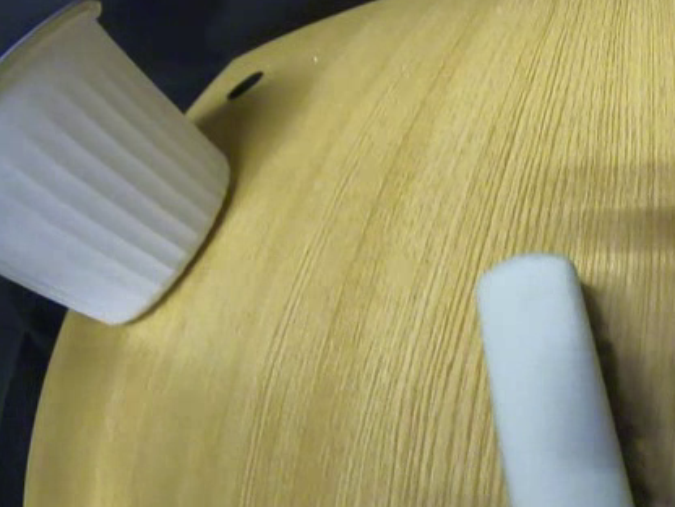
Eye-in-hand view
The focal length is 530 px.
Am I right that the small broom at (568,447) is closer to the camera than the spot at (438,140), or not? Yes
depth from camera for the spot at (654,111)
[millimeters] It's 216 millimeters away.
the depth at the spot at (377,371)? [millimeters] That's 223 millimeters.
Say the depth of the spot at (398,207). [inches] The camera is 10.6 inches from the spot at (398,207).
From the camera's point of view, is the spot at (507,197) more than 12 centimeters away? Yes
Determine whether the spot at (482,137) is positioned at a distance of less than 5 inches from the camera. No
